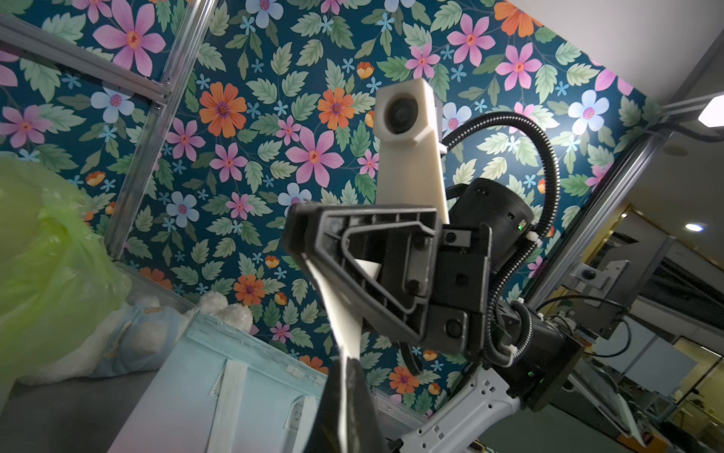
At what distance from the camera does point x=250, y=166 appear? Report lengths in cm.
roughly 65cm
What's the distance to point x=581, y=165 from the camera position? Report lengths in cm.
roughly 62cm
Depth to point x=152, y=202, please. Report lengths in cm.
roughly 67cm
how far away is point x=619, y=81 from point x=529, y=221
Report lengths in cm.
roughly 69cm
